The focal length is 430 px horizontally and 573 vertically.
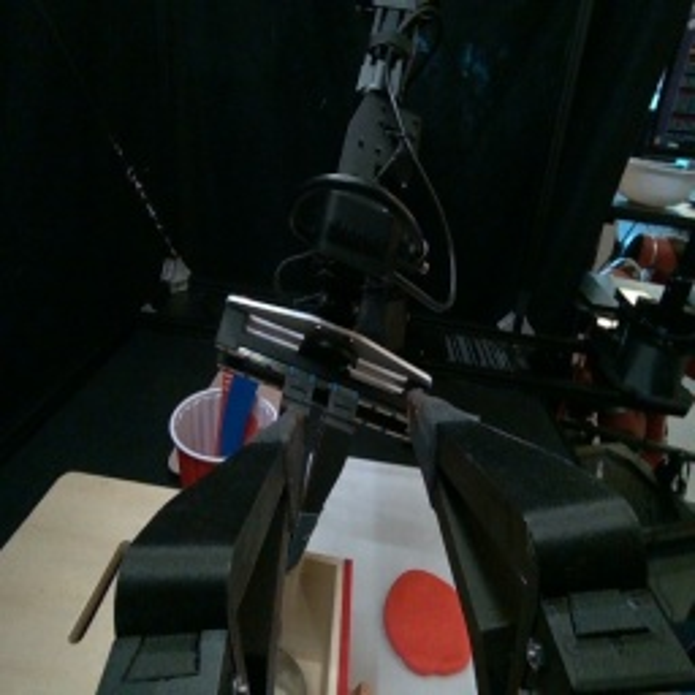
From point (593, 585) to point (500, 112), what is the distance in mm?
778

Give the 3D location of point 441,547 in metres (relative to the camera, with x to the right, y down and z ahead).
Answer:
(0.090, 0.143, 0.417)

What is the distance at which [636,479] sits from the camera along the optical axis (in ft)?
2.570

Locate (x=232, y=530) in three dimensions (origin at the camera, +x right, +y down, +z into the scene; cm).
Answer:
(-2.2, 2.5, 7.8)

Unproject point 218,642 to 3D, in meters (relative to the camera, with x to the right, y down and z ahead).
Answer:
(-0.022, 0.036, 0.069)

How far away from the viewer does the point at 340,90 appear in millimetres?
751

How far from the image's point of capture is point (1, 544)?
1.207ft

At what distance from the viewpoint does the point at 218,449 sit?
0.391 metres

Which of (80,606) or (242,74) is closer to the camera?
(80,606)

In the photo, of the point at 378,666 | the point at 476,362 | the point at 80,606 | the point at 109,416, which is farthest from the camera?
the point at 476,362

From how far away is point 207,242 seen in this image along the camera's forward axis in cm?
84.1

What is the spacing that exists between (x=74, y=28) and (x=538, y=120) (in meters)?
0.703

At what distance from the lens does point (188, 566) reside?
2.79 inches

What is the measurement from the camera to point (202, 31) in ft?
2.387

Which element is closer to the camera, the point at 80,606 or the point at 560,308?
the point at 80,606

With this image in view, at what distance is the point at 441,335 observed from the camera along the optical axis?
763 mm

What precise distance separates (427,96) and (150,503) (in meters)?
0.662

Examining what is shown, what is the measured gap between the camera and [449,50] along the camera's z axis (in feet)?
2.324

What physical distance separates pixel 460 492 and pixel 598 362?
73.0 centimetres

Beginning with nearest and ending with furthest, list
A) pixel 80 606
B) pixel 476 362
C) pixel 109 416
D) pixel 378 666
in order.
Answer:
pixel 80 606, pixel 378 666, pixel 109 416, pixel 476 362

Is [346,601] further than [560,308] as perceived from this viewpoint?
No

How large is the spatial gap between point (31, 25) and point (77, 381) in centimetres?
30.9

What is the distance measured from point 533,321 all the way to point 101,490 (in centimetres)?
74.0
